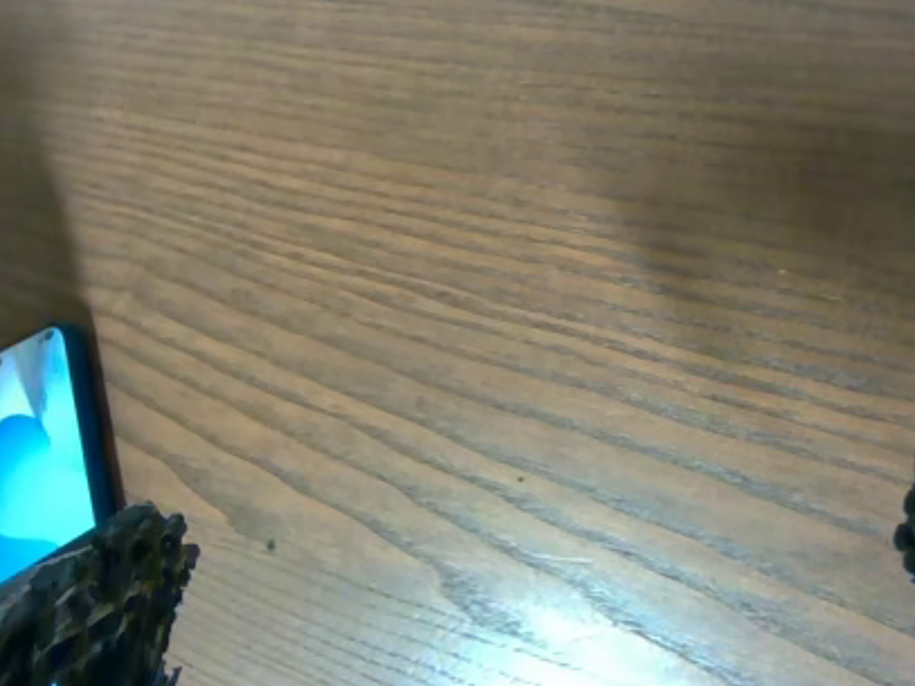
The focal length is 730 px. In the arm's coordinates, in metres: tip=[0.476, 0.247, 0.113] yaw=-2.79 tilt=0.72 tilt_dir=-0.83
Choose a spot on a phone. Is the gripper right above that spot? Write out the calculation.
Phone: pixel (37, 495)
Where the gripper would land: (648, 497)
Gap right in the picture ≈ -0.223 m
Gap up in the picture ≈ -0.006 m
Picture right, in the arm's axes = (cos(yaw), sin(yaw)) = (cos(-2.79), sin(-2.79)) = (-0.939, -0.344)
Picture up, in the arm's axes = (-sin(yaw), cos(yaw)) = (0.344, -0.939)
Move = gap right × picture right + gap up × picture up = -0.223 × (-0.939, -0.344) + (-0.006) × (0.344, -0.939) = (0.207, 0.082) m
Target = tip + move = (0.476, 0.247) + (0.207, 0.082) = (0.683, 0.329) m
Distance to move = √(0.207² + 0.082²) = 0.223 m
Lined up (within 0.02 m)? 0.223 ≥ 0.02, so no
